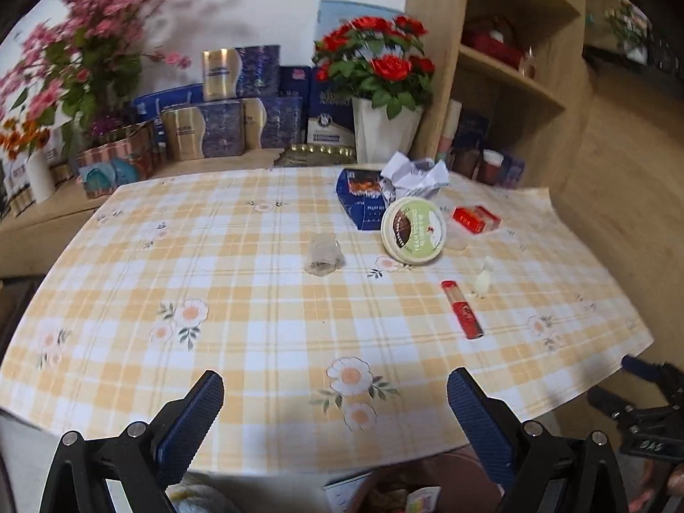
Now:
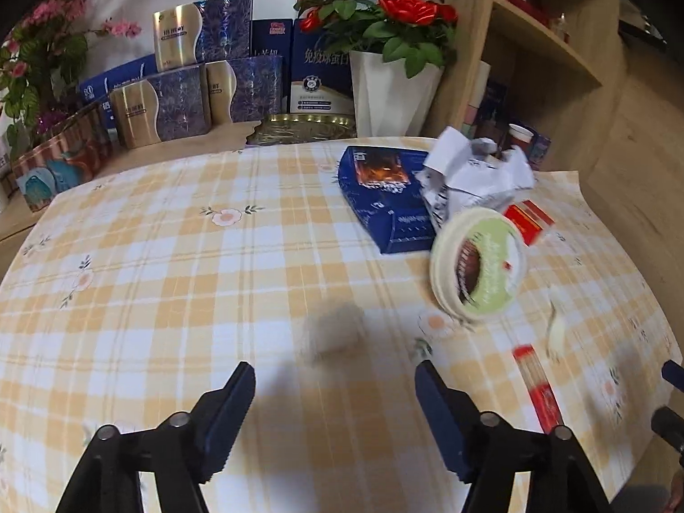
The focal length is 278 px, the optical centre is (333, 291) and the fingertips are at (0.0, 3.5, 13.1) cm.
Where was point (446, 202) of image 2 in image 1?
[395, 196]
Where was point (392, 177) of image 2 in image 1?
[372, 188]
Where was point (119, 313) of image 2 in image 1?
[193, 250]
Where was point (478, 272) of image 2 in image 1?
[409, 231]
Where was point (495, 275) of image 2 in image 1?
[422, 233]
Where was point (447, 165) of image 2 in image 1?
[393, 174]
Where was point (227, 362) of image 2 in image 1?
[263, 271]
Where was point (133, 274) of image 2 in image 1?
[202, 232]
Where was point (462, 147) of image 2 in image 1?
[403, 163]
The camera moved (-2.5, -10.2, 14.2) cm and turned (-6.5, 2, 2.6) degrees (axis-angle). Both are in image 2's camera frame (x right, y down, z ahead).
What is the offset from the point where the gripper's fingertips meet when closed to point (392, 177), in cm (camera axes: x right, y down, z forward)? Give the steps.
Same point in image 1: (372, 188)
Lens distortion: small
With the camera's turn undone = (372, 188) rotated by (6.5, -2, -2.6) degrees = (358, 149)
Parallax in x = 358 − 392 = -34 px
Pixels from centre = 358 − 333 = 25 px
Depth = (focal length × move right − pixels from centre × move ahead) / parallax = (278 × (-2.5) − 25 × 14.2) / (-34) = (-695 − 355) / (-34) = -1050 / (-34) = 30.9 cm
Right of the camera ≈ 7.1 cm
Down from the camera ≈ -13.7 cm
Offset = (right, down, depth) − fingertips = (7.1, -13.7, 30.9) − (0.0, 3.5, 13.1) = (7.1, -17.2, 17.8) cm
Between the fingers? no
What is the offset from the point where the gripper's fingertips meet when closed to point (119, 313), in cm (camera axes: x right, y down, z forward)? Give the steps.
Same point in image 1: (193, 250)
Lens distortion: too large to triangulate
Estimated depth ≈ 17.7 cm
Right of the camera ≈ -17.6 cm
Down from the camera ≈ 1.8 cm
Offset = (right, down, depth) − fingertips = (-17.6, 1.8, 17.7) − (0.0, 3.5, 13.1) = (-17.6, -1.7, 4.6) cm
Between the fingers? no
